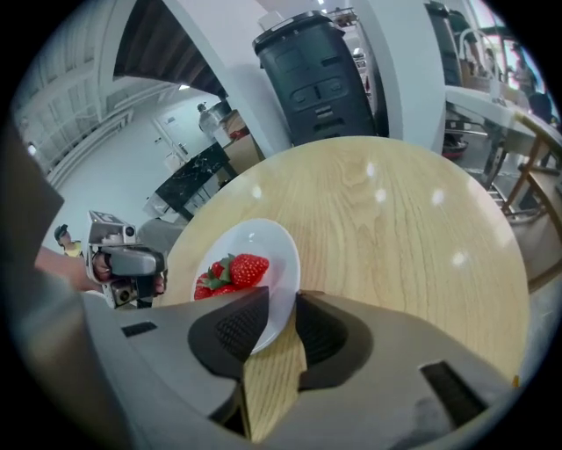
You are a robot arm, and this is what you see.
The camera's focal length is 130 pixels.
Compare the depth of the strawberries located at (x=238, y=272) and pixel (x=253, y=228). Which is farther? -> Pixel (x=253, y=228)
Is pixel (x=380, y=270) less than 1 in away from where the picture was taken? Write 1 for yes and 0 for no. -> 0
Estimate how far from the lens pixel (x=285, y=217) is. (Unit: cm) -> Approximately 16.9 cm
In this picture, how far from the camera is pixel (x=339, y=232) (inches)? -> Approximately 4.8 in
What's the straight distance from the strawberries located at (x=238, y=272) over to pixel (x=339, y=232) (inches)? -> Approximately 4.1 in
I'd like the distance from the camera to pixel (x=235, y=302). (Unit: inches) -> Approximately 2.9 in
